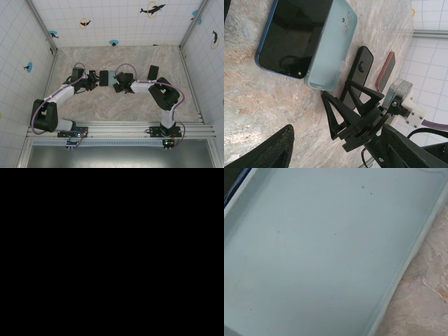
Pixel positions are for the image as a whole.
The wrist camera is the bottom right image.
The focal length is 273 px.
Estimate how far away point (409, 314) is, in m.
0.108
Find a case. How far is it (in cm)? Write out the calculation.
Position in the image: (313, 254)
Edge pixels: (242, 183), (405, 269)
Apparent size = √((405 − 242)² + (269 − 183)²) = 184 px
Physical size ≈ 7.7 cm
Distance = focal length × physical size / apparent size = 273 × 7.7 / 184 = 11.4 cm
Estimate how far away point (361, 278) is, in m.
0.111
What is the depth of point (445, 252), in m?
0.113
